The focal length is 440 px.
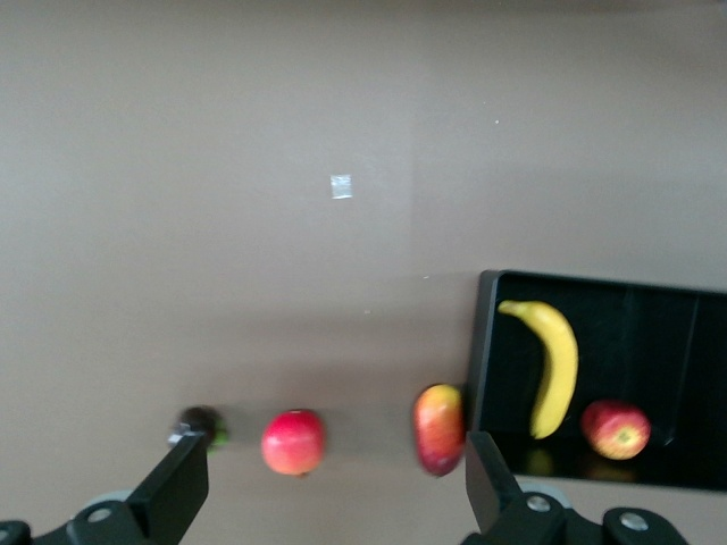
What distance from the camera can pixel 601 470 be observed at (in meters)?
0.533

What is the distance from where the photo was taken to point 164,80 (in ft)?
1.806

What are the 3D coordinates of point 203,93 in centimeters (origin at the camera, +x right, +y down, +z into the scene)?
(-20.6, -23.2, 55.2)

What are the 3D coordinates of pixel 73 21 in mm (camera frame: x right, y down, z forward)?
(-364, -318, 542)

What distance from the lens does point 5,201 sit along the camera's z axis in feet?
1.860

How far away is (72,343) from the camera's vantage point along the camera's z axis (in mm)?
590

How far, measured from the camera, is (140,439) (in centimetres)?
60.6

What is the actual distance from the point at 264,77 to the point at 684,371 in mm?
685

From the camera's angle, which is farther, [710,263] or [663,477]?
[710,263]

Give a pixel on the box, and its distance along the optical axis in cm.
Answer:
(482, 340), 53.0 cm

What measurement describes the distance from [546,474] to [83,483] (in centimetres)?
62.1

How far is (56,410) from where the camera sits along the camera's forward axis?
1.970ft

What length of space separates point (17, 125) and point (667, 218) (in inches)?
33.46

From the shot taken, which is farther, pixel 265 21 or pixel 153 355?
pixel 153 355

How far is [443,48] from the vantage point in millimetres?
549

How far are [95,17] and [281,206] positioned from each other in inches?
12.72

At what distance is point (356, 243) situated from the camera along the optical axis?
1.892 ft

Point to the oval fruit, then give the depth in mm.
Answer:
(439,429), 551 mm
